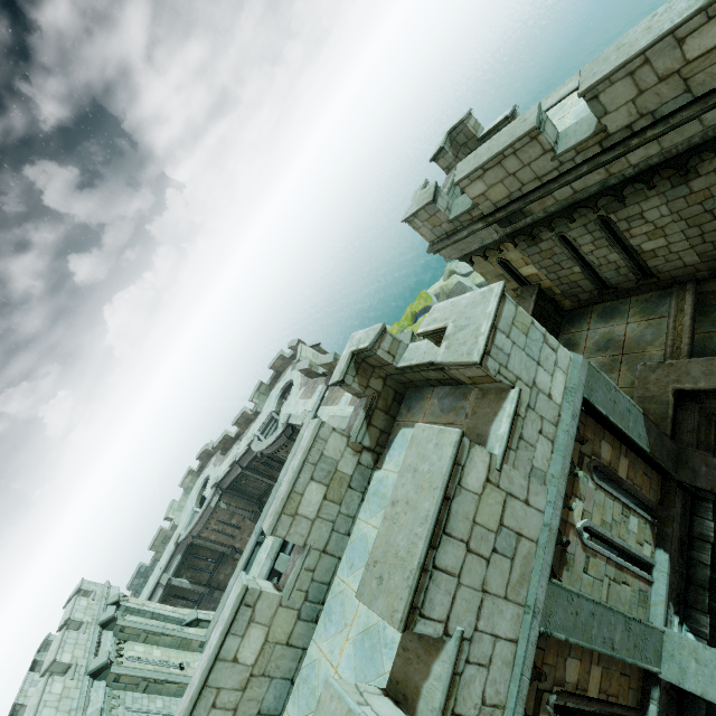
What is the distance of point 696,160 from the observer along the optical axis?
22.1 feet

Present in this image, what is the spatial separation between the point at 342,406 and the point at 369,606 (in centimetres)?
1810

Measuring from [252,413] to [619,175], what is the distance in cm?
3255

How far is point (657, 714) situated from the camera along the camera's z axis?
5578 mm

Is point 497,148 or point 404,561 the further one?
point 497,148

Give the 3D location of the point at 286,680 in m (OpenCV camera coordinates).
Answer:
(-1.21, 5.49, 6.09)

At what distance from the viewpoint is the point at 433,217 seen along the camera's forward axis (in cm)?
1018

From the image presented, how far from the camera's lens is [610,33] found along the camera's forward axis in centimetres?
6850

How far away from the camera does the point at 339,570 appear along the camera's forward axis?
6.73 metres

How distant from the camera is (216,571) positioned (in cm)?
3562

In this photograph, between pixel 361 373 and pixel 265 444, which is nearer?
pixel 361 373

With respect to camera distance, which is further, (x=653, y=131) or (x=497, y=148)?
(x=497, y=148)

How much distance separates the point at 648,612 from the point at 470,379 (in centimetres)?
545

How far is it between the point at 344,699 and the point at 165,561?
131ft

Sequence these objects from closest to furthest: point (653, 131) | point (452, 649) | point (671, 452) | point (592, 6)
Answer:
point (452, 649)
point (653, 131)
point (671, 452)
point (592, 6)

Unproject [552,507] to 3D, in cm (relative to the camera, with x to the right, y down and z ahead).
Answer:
(258, 198, 475)

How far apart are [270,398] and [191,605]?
21.1 m

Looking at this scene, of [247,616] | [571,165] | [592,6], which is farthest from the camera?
[592,6]

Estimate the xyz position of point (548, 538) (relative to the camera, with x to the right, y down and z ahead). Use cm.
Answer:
(246, 233, 462)

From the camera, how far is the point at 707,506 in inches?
275

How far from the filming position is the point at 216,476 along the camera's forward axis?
34062 millimetres

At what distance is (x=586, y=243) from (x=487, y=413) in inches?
280

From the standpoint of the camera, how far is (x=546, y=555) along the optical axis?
4.56 meters
